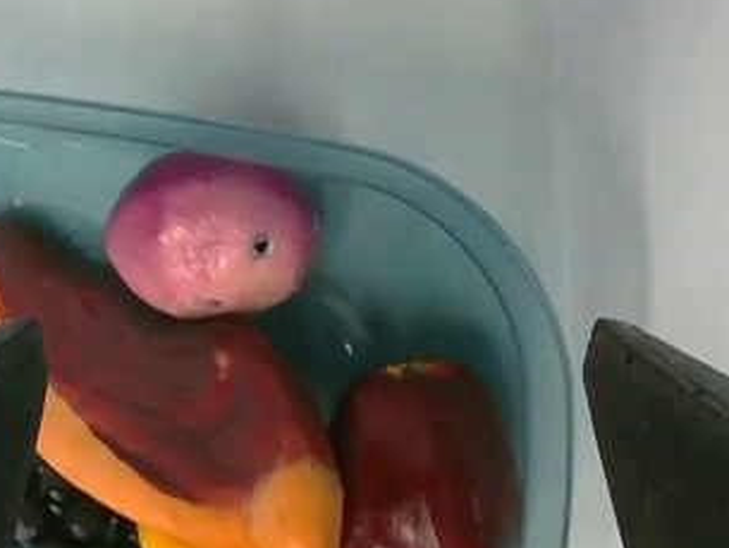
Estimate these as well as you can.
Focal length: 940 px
Prompt: checking depth order, the spot at pixel (80, 72) or the spot at pixel (192, 515) nearer the camera?
Response: the spot at pixel (192, 515)

Prompt: From the camera's point of view, is the spot at pixel (197, 68) more than 40 inches away? Reply YES or NO.
Response: NO

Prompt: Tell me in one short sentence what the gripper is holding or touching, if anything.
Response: The gripper doesn't appear to be holding or touching anything.

Prompt: Of the two, the spot at pixel (77, 80) and the onion at (211, 238), which is closest to the camera?
Response: the onion at (211, 238)

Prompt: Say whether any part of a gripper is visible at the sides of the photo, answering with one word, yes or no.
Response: Yes

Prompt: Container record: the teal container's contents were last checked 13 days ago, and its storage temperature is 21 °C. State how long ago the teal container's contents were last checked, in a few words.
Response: 13 days ago

Prompt: Which of the spot at pixel (644, 441) and the spot at pixel (292, 412) is the camera farther from?
Response: the spot at pixel (292, 412)

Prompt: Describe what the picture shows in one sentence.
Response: A teal container on a pale surface holds a rounded pink and purple item, a long dark red and orange item and a dark red item, with dark gripper fingers at the left and right edges.

